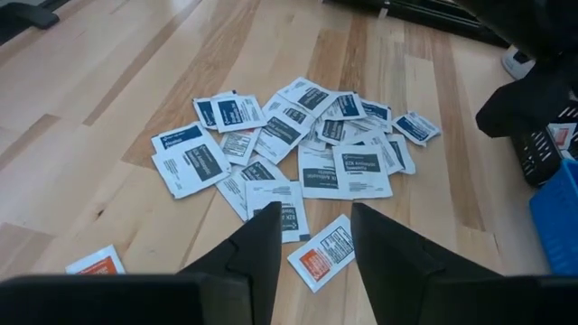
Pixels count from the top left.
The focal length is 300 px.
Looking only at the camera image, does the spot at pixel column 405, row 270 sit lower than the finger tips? yes
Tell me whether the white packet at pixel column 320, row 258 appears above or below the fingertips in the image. below
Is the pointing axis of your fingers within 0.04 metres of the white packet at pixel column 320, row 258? no
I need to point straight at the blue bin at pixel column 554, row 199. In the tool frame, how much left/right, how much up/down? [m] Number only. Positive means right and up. [0.231, -0.070]
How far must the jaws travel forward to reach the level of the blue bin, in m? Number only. 0.143
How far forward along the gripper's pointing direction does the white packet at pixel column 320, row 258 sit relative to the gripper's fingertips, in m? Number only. 0.097
